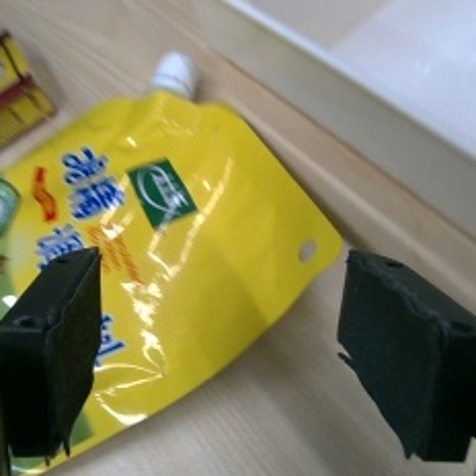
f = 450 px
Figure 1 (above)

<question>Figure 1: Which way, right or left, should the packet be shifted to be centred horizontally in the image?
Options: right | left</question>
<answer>right</answer>
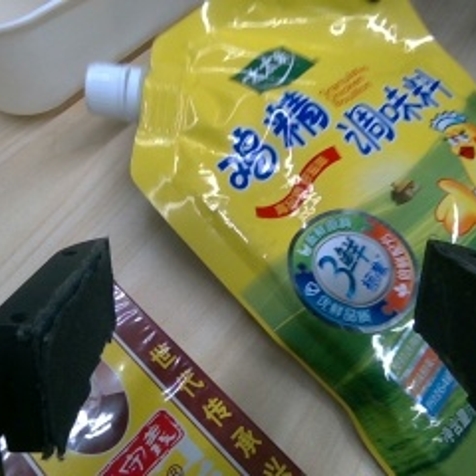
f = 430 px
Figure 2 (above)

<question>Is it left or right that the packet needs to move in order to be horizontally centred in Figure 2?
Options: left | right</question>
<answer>right</answer>
